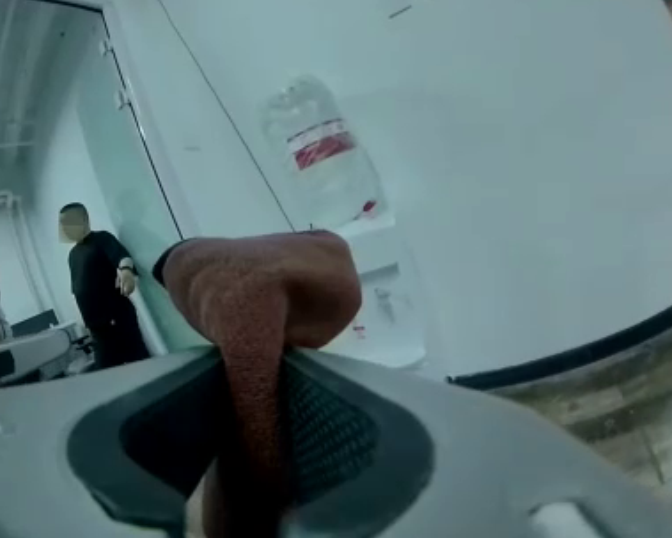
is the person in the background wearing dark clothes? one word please yes
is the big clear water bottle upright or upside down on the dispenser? upside down
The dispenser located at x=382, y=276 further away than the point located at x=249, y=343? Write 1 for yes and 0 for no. 1
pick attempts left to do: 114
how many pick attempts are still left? 114 pick attempts
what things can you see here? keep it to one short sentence there's a water dispenser with a big clear bottle, a glass door, someone standing in the background, a white wall and a brown thing up close in the gripper.
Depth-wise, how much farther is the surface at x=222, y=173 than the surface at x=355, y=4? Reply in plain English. Around 39.5 cm, I think.
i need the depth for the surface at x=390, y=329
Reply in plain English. It's about 79.8 cm away.
